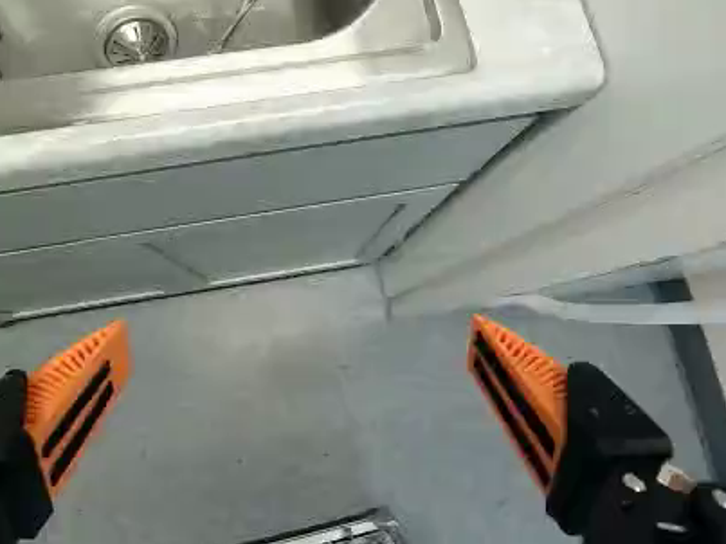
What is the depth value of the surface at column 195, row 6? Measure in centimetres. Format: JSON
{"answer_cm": 51.8}
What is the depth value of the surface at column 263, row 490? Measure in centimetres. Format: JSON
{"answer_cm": 106.0}
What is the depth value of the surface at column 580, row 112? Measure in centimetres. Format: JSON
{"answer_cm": 36.3}
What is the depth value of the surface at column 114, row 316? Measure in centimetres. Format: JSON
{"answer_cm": 105.9}
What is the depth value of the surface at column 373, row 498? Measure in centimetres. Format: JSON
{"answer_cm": 110.2}
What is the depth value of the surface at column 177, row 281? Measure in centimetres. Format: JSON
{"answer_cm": 86.7}
